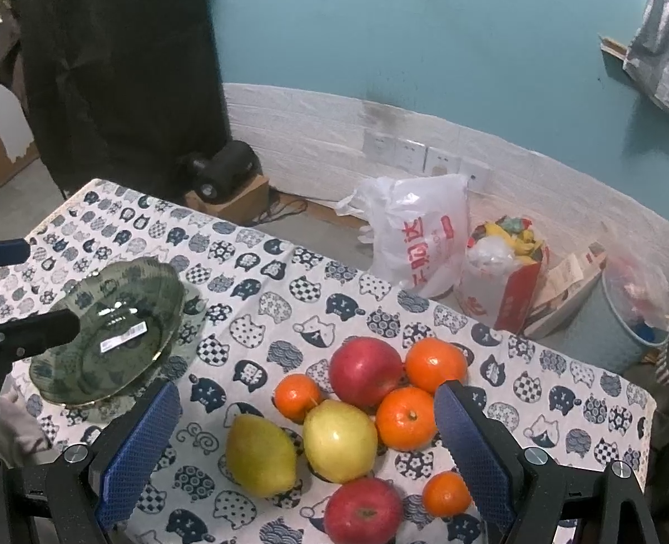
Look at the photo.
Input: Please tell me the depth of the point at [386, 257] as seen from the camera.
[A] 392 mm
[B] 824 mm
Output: [B] 824 mm
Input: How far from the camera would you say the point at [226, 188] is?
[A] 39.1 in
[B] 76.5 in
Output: [A] 39.1 in
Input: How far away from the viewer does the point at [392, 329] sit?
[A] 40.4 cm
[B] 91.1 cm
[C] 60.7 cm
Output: [A] 40.4 cm
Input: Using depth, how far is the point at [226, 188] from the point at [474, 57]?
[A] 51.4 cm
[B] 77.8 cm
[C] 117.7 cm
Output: [B] 77.8 cm
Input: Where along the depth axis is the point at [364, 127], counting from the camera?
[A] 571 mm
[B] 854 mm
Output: [B] 854 mm
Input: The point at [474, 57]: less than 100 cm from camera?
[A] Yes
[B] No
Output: [A] Yes
